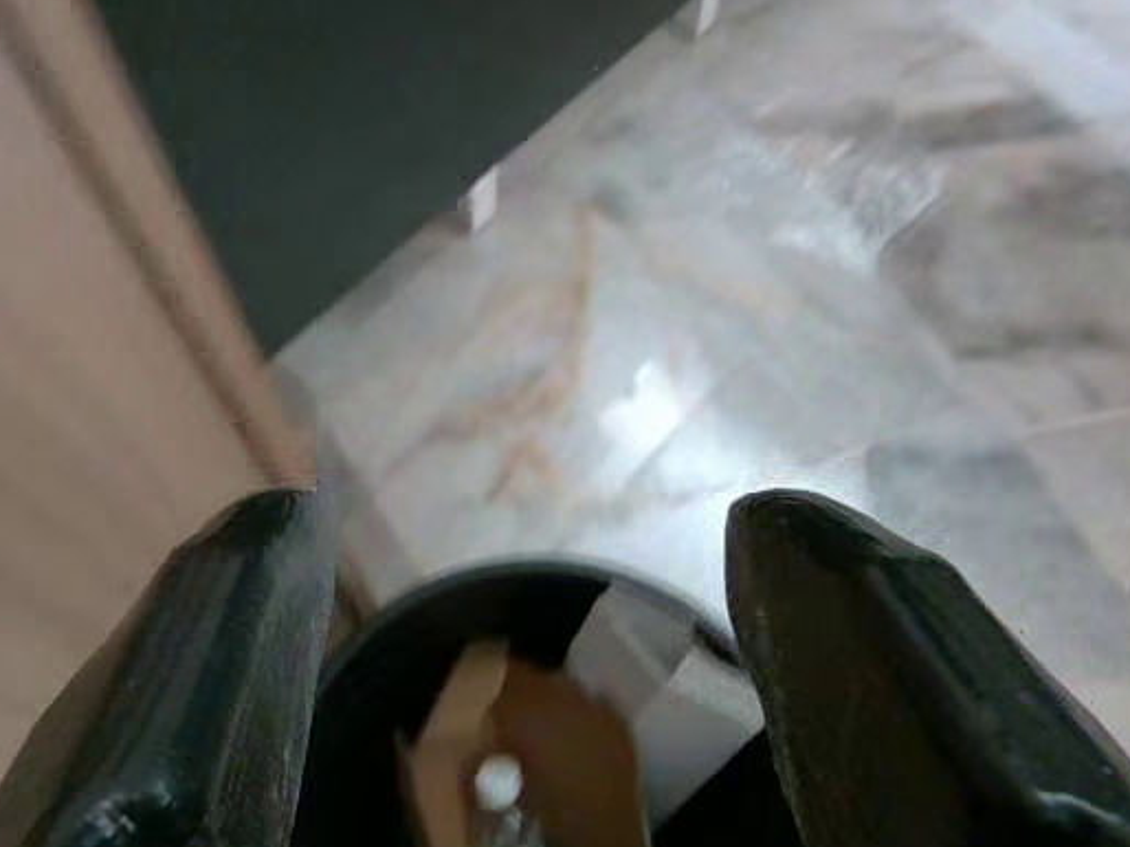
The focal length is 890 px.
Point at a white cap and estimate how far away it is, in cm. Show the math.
Pixel: (497, 775)
Edge pixels: (499, 755), (499, 810)
Size in the image = 810 - 755 = 55 px
Actual size: about 3.5 cm
Distance = focal length * actual size / size in the image = 890 * 3.5 / 55 = 56.6 cm
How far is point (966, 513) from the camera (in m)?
0.826
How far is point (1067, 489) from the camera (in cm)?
83.4
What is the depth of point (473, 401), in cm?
90.0
